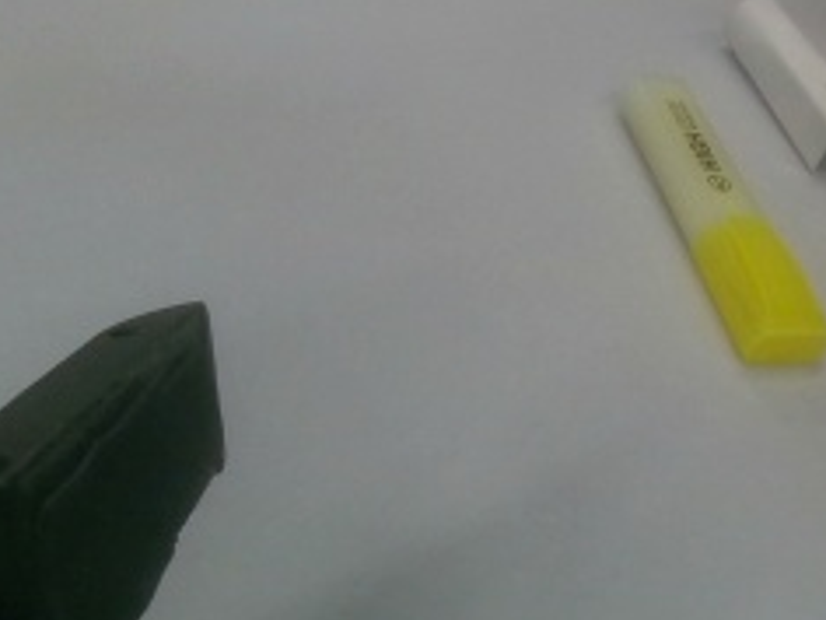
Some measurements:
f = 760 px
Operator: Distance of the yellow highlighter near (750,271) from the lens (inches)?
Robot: 7.7
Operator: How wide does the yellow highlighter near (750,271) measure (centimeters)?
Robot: 2.2
